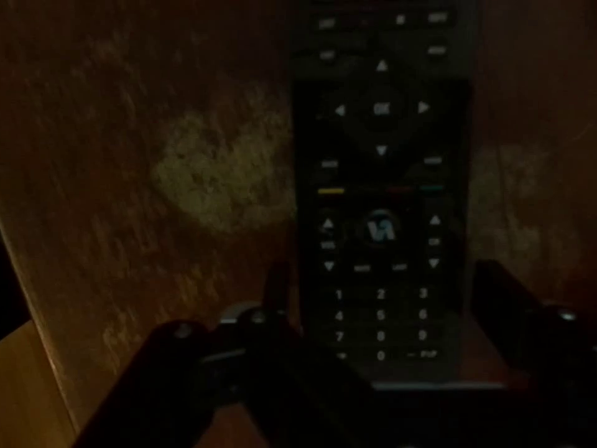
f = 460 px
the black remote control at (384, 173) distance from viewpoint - 14.5 cm
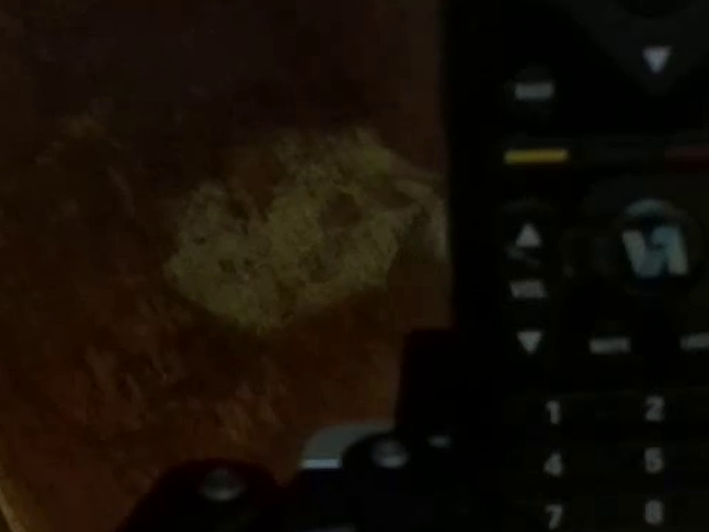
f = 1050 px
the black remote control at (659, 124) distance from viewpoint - 14.2 cm
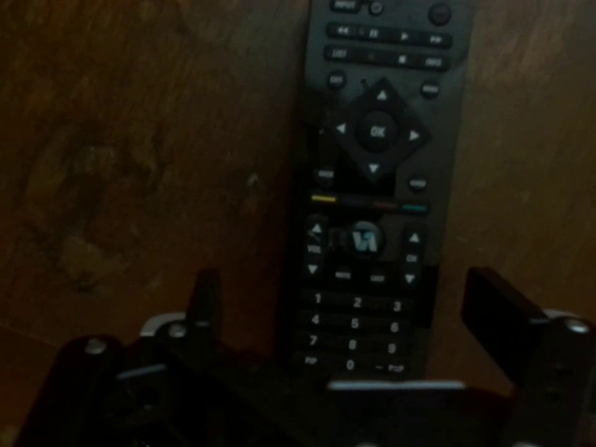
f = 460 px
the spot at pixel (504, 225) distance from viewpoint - 19.2 cm
